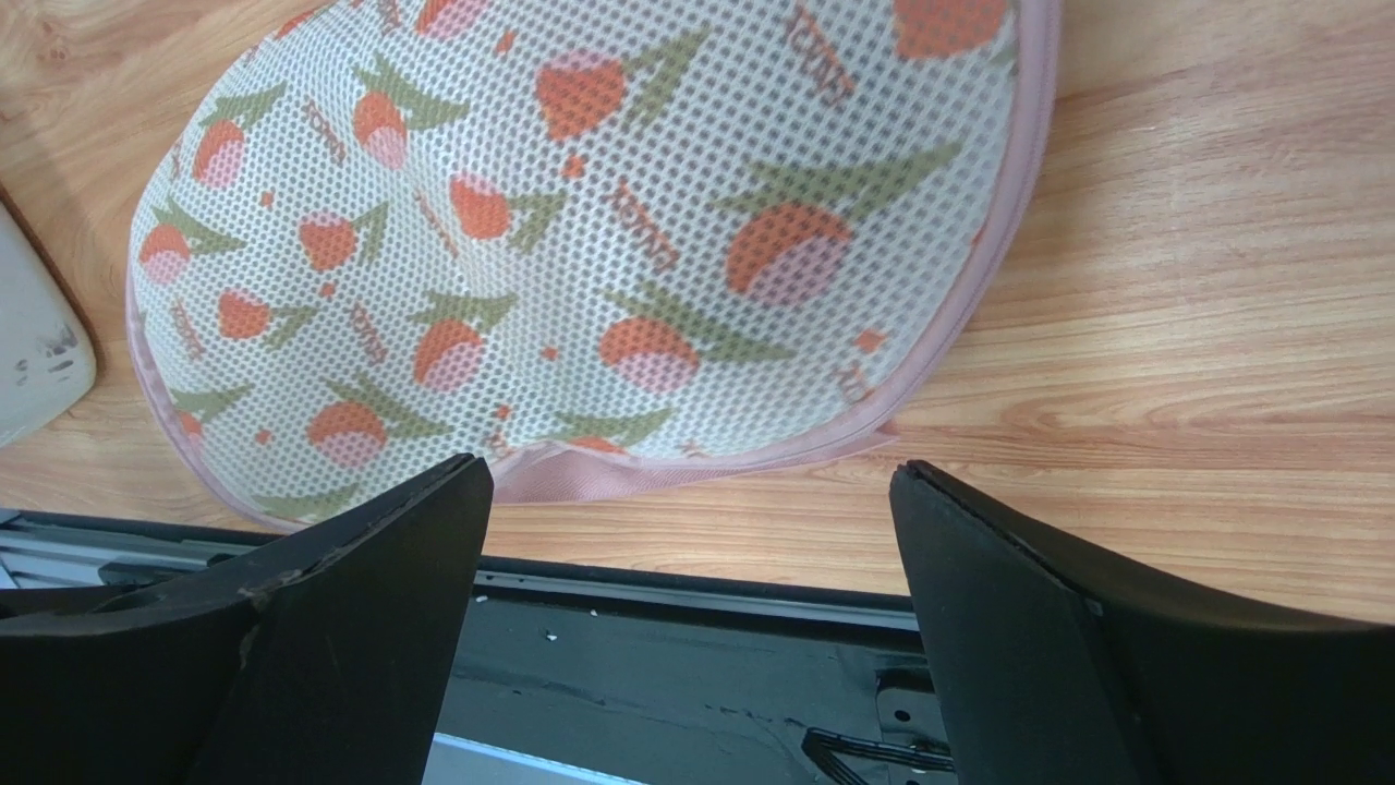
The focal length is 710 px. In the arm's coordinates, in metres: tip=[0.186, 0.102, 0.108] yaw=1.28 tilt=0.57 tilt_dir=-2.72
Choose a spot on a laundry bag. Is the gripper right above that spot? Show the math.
Laundry bag: at (573, 238)
Where the gripper would land: (750, 389)
Gap right in the picture ≈ -0.046 m
Gap up in the picture ≈ 0.037 m
Picture right, in the arm's axes = (cos(yaw), sin(yaw)) = (cos(1.28), sin(1.28)) = (0.287, 0.958)
Picture up, in the arm's axes = (-sin(yaw), cos(yaw)) = (-0.958, 0.287)
Move = gap right × picture right + gap up × picture up = -0.046 × (0.287, 0.958) + 0.037 × (-0.958, 0.287) = (-0.049, -0.033) m
Target = tip + move = (0.186, 0.102) + (-0.049, -0.033) = (0.137, 0.069) m
Length of the move = √((-0.049)² + (-0.033)²) = 0.059 m
Lined up (within 0.02 m)? 0.059 ≥ 0.02, so no
